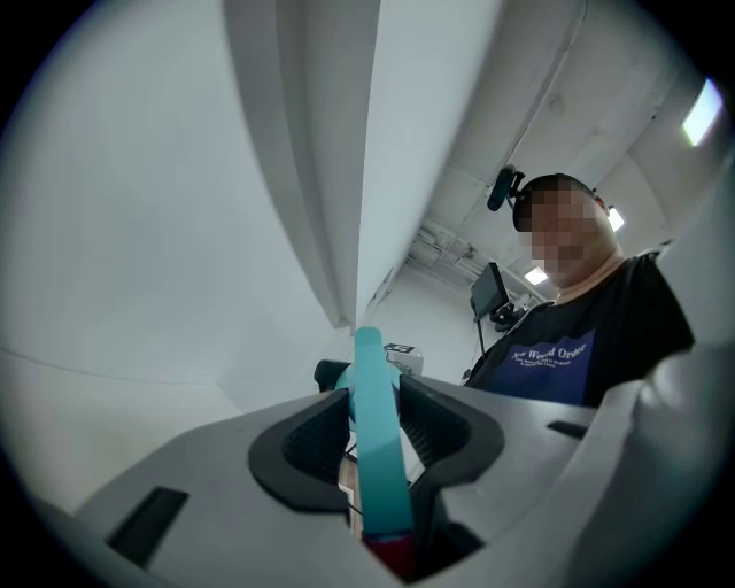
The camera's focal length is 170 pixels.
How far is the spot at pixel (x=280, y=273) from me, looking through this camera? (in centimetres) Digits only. 52.8
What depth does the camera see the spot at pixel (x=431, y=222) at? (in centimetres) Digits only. 206.6
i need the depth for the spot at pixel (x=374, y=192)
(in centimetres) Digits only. 44.4
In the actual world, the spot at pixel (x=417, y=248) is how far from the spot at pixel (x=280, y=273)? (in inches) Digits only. 93.6
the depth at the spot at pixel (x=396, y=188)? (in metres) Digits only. 0.582
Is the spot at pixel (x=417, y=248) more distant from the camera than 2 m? Yes.
